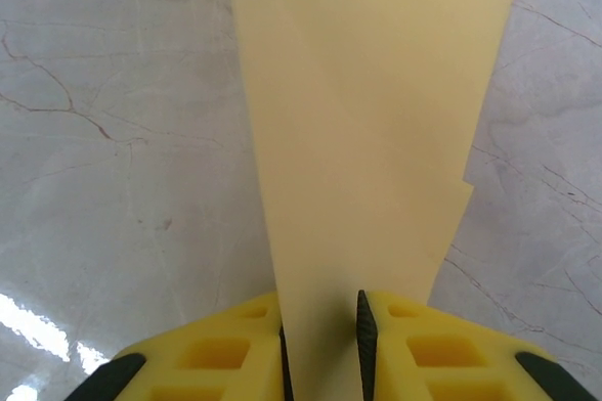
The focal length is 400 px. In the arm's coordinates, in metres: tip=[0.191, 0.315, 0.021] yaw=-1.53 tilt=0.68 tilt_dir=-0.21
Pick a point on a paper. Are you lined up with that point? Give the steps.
Paper: pixel (372, 15)
Spot straight below the gripper: (326, 309)
Gap right in the image ~ 0.015 m
Gap up in the image ~ 0.080 m
Image right, in the arm's axes = (cos(yaw), sin(yaw)) = (cos(-1.53), sin(-1.53)) = (0.041, -0.999)
Image up, in the arm's axes = (-sin(yaw), cos(yaw)) = (0.999, 0.041)
Move = gap right * image right + gap up * image up = 0.015 * (0.041, -0.999) + 0.080 * (0.999, 0.041) = (0.081, -0.012) m
Target = tip + move = (0.191, 0.315) + (0.081, -0.012) = (0.272, 0.303) m
Distance to move = sqrt(0.081**2 + (-0.012)**2) = 0.082 m
Lined up (within 0.02 m)? 0.082 >= 0.02, so no
